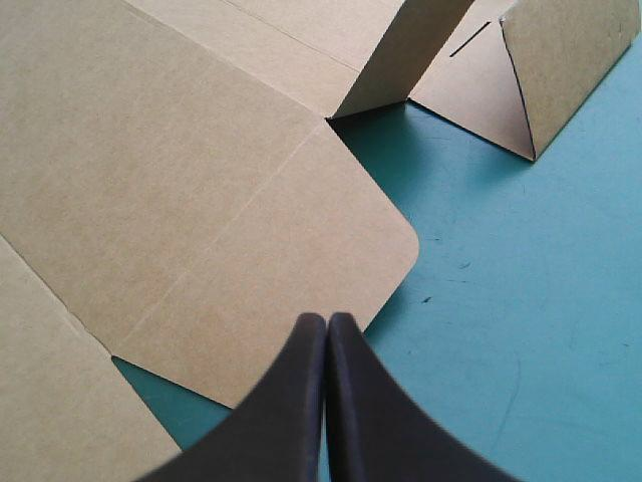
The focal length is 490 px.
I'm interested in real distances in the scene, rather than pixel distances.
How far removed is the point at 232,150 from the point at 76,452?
18.0cm

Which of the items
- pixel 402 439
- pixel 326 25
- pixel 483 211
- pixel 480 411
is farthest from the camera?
pixel 326 25

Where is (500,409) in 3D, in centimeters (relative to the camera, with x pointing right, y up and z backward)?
(8.8, -9.3, -24.3)

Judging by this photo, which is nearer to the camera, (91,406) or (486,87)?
(91,406)

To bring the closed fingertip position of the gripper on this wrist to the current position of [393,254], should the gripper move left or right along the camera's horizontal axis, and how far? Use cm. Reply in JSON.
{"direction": "right", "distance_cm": 3.9}

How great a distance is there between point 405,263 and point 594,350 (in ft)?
0.35

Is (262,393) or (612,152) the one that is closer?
(262,393)

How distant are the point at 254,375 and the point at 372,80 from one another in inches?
7.26

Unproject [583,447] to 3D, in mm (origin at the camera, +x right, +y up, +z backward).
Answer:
(123, -107, -233)

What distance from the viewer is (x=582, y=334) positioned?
0.26 m

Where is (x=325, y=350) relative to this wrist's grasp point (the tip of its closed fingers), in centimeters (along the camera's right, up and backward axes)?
(0.0, 0.5, 2.3)

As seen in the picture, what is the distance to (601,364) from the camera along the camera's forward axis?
25.5 cm

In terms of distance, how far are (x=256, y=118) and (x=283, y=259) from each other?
0.311 feet

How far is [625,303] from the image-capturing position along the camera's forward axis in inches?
10.77

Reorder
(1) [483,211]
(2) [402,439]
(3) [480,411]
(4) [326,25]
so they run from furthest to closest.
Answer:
1. (4) [326,25]
2. (1) [483,211]
3. (3) [480,411]
4. (2) [402,439]

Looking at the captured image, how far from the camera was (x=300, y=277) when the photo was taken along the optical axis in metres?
0.28

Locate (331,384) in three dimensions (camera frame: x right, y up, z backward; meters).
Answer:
(0.002, -0.032, -0.096)

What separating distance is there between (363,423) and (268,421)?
0.01m

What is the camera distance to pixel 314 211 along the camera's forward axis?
0.28 meters

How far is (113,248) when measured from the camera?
29.6 cm

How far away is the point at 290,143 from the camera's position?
0.995ft

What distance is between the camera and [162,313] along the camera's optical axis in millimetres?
272

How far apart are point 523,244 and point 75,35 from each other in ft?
1.15

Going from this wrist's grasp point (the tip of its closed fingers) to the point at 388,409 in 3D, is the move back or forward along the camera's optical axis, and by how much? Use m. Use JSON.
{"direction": "back", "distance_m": 0.044}

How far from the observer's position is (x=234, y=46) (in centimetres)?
41.2

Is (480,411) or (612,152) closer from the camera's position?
(480,411)

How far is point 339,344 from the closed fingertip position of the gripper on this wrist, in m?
0.02
